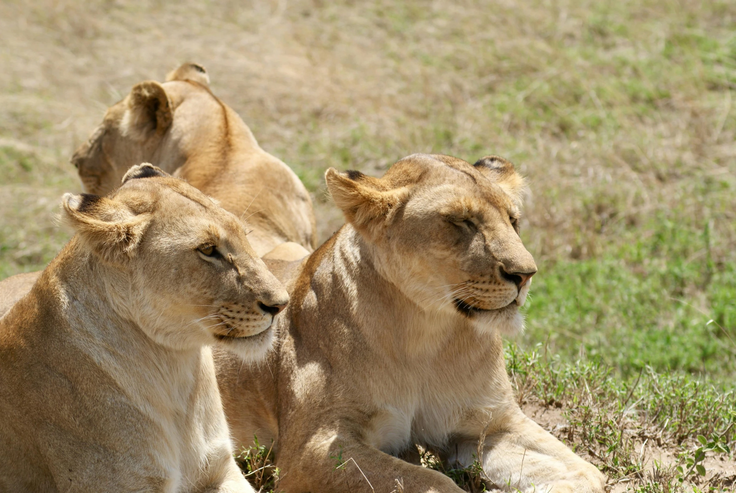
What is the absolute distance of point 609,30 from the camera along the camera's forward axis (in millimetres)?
21656

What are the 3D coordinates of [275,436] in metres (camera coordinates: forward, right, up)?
(8.05, -0.43, -0.89)

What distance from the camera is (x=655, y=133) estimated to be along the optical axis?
57.6 feet

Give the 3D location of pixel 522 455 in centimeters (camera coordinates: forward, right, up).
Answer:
(744, 67, -90)

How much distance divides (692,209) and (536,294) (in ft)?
6.56

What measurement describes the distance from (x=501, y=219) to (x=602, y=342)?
591cm

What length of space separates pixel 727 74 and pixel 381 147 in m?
4.01

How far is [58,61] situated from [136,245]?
59.4 ft

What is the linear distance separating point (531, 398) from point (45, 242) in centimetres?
822

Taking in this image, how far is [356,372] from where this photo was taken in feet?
24.3

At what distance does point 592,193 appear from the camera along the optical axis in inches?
629

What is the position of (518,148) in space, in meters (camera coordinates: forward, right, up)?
(17.62, 1.54, 1.00)

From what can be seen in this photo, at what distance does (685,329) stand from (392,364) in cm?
610

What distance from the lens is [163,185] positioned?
655 cm

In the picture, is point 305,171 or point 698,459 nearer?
point 698,459

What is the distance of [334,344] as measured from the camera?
7578 mm

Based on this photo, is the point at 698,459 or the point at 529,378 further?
the point at 529,378

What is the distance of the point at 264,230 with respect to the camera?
11.8m

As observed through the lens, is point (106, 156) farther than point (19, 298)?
Yes

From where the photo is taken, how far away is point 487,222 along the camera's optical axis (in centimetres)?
689

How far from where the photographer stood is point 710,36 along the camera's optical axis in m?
20.8

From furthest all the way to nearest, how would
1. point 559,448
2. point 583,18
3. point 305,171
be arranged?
point 583,18, point 305,171, point 559,448

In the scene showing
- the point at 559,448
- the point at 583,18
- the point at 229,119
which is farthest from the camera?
the point at 583,18
